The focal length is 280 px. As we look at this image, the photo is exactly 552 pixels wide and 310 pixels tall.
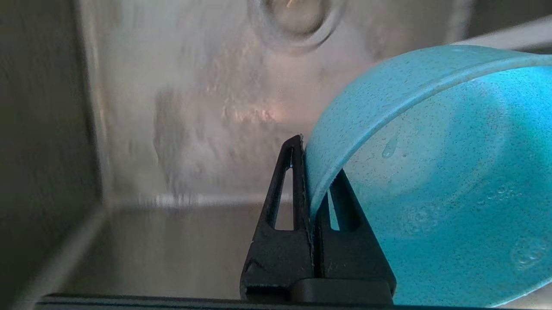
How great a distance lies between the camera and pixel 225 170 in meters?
0.412

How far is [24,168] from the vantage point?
0.683 feet

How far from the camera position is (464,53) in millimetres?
95

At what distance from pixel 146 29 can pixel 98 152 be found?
0.536 ft

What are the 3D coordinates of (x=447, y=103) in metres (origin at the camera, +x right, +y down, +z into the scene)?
(0.086, -0.027, 0.140)

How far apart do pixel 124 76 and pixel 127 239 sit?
7.88 inches

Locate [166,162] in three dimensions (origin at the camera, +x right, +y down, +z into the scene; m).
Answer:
(-0.153, 0.006, 0.390)

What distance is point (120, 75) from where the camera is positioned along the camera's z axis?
13.53 inches

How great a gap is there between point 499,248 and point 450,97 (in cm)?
7.9

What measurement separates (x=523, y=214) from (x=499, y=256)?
0.079 feet

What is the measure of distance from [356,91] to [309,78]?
12.38 inches

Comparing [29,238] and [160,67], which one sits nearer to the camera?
[29,238]

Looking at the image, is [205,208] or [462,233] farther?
[205,208]

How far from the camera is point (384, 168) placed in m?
0.157

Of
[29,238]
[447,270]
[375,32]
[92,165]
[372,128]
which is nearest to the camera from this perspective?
[372,128]

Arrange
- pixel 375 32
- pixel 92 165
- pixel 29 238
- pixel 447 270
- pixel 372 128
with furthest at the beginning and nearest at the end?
pixel 375 32, pixel 92 165, pixel 29 238, pixel 447 270, pixel 372 128

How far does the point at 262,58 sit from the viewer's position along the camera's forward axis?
38.7cm

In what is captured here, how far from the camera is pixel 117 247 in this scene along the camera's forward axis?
1.063 ft

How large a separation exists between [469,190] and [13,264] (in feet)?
0.988

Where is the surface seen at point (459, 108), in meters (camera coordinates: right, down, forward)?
(0.092, -0.025, 0.140)

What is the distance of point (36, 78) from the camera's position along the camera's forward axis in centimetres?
22.1

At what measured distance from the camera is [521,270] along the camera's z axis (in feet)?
0.425
